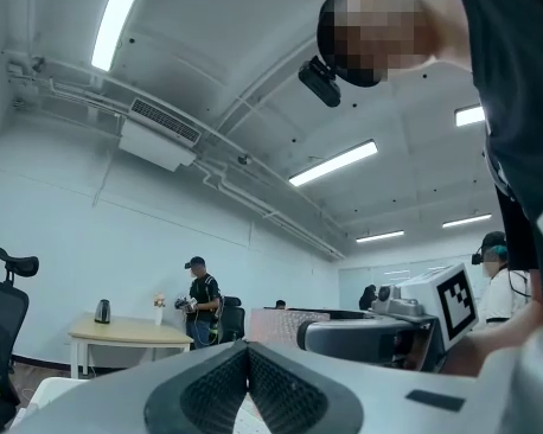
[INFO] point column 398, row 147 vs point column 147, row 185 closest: point column 147, row 185
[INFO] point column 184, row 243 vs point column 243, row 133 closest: point column 184, row 243
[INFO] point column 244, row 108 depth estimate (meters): 2.4
